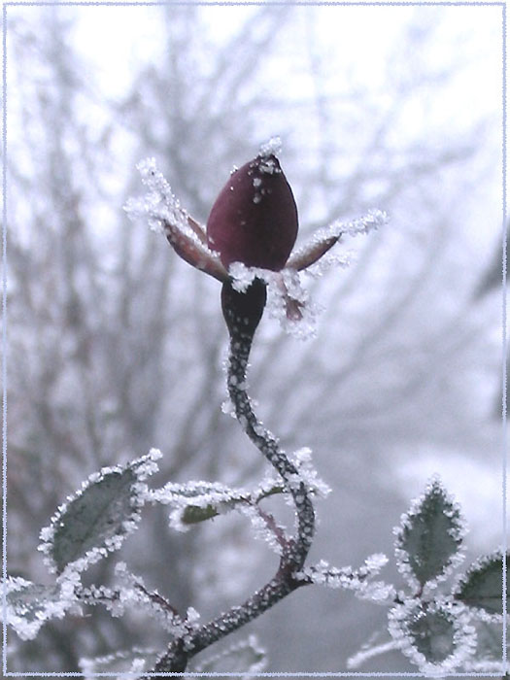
How far does the camera sit from the green leaf located at <206, 500>?
A: 9 cm
B: 19 cm
Answer: B
